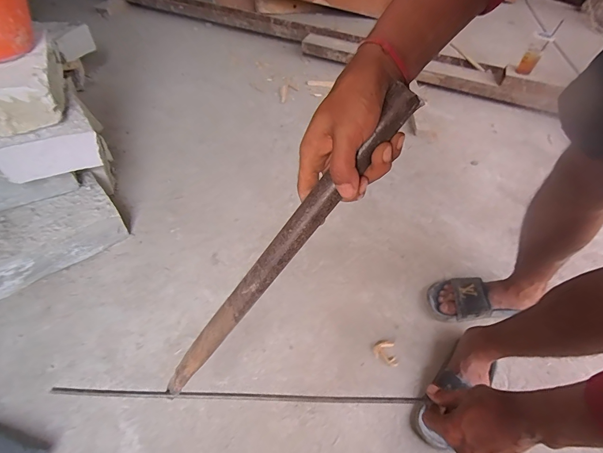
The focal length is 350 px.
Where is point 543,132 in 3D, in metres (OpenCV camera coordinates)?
(0.978, -0.380, 1.409)

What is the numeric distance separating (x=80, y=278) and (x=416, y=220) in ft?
3.100

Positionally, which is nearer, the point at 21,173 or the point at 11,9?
the point at 11,9

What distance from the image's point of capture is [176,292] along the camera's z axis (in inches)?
33.61

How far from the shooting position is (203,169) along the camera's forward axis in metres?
1.176

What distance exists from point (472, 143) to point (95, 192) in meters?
1.326

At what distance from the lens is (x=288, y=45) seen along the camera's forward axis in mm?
1784

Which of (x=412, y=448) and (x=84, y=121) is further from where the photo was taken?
(x=84, y=121)

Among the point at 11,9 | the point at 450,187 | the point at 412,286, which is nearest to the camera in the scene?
the point at 11,9

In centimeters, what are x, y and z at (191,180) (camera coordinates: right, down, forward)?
(-35.7, -14.9, 113.4)

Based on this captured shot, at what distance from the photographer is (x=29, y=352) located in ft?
2.371

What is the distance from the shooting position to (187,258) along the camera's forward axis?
0.927 m

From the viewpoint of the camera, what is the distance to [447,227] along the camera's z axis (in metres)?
1.072

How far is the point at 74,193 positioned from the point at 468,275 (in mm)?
1059

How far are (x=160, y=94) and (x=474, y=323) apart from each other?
4.799ft

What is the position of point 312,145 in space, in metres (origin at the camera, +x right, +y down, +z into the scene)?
(0.010, -0.074, 0.321)

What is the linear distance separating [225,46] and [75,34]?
68.8 centimetres

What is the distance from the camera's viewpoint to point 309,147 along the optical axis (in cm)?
32.5

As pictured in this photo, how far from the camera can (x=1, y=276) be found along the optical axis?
766 millimetres

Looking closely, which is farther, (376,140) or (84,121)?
(84,121)

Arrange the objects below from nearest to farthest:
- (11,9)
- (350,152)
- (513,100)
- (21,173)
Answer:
(350,152)
(11,9)
(21,173)
(513,100)

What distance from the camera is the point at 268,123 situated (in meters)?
1.354

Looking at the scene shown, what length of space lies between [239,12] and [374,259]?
1728mm
